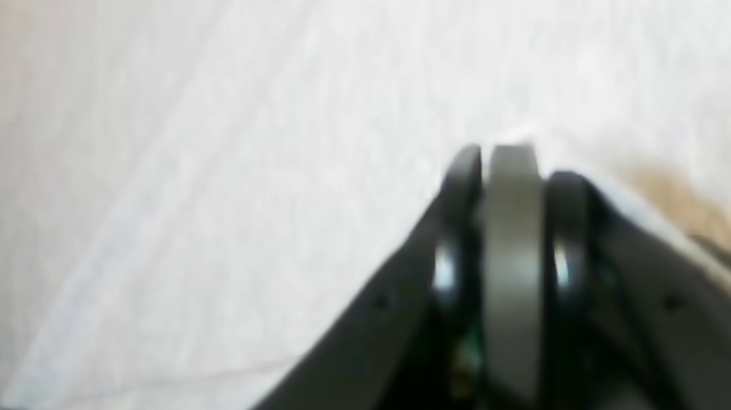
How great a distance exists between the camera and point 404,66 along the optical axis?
238mm

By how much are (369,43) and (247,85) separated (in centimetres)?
6.4

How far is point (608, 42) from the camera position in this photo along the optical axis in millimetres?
187

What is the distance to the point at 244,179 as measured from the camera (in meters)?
0.29

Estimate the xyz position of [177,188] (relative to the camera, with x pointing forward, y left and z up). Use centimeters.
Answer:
(32.2, 7.6, 0.6)

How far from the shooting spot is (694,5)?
170 millimetres

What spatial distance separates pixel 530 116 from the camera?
203 mm

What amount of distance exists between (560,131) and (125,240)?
222mm

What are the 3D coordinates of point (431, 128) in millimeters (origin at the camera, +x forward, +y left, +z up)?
(229, -22, 25)

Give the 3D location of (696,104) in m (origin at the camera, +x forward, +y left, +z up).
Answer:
(0.168, -0.085, 0.026)

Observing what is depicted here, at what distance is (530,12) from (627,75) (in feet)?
0.13

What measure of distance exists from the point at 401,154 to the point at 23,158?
0.26 m

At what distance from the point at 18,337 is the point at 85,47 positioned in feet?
0.51

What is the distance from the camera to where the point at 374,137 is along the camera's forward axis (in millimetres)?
246

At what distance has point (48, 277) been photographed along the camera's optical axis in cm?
39.2

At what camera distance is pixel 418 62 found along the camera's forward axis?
0.23 metres

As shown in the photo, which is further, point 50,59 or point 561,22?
point 50,59

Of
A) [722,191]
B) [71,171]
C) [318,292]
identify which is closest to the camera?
[722,191]

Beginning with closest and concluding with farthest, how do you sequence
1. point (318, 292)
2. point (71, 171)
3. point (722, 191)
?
point (722, 191) → point (318, 292) → point (71, 171)

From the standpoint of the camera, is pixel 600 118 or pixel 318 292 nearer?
pixel 600 118

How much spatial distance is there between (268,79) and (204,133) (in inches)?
1.71

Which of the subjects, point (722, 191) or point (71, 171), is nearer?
point (722, 191)

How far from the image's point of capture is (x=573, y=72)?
194 mm
